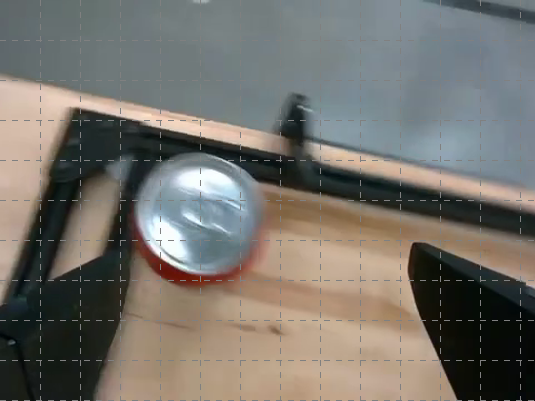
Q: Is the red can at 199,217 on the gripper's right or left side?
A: left
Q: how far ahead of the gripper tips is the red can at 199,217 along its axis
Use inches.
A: 2.3
